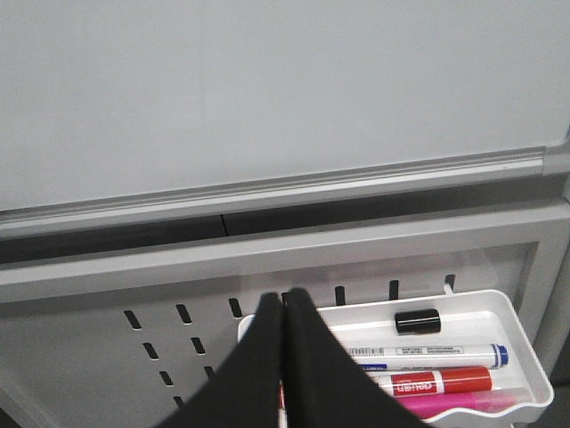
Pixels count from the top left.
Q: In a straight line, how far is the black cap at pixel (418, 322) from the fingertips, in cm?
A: Straight-line range from the fingertips to the black cap at pixel (418, 322): 23.0 centimetres.
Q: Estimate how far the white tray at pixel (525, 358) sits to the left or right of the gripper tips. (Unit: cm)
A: I need to move sideways to line up with the white tray at pixel (525, 358), and the move is 15.5 centimetres to the right.
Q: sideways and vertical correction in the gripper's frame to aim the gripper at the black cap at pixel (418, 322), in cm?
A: To line the gripper up with the black cap at pixel (418, 322) in its own frame, it should move 9.7 centimetres to the right and 12.2 centimetres down.
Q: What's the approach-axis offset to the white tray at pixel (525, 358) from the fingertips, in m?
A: The along-axis distance from the fingertips to the white tray at pixel (525, 358) works out to 0.131 metres.
